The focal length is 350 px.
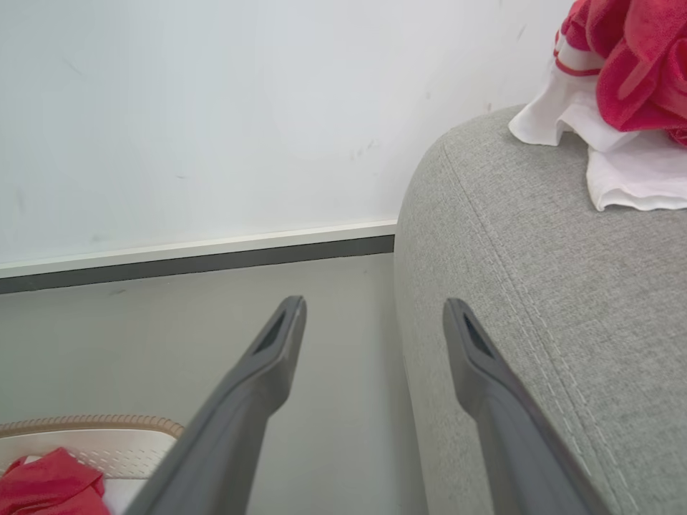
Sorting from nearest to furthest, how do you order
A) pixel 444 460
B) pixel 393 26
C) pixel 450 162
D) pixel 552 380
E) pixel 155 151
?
pixel 552 380, pixel 444 460, pixel 450 162, pixel 393 26, pixel 155 151

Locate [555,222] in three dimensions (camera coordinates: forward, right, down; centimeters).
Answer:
(16.3, 10.4, -1.8)

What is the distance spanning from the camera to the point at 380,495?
369mm

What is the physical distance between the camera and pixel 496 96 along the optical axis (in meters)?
0.499

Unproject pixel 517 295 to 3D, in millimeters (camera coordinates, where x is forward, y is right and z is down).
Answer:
(153, 79, 17)

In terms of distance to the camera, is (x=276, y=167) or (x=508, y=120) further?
(x=276, y=167)

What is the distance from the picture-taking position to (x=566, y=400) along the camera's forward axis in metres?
0.114

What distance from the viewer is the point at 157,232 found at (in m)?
0.650

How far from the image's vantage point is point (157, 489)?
0.181 ft

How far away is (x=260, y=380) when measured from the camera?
0.079m

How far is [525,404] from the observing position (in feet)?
0.213

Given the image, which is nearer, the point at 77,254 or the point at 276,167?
the point at 276,167

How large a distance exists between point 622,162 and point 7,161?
0.769 meters

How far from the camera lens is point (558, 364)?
0.123 meters

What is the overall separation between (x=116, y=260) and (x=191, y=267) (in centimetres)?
12.8

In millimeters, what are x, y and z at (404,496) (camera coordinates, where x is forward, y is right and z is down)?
(365, 67, 268)

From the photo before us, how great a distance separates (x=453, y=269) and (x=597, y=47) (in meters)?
0.132

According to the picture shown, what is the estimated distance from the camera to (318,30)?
0.455 meters

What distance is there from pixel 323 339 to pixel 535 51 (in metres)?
0.507

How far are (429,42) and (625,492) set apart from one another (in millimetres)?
509

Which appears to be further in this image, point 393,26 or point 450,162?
point 393,26

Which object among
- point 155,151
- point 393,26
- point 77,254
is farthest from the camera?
point 77,254

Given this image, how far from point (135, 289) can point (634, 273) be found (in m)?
0.759
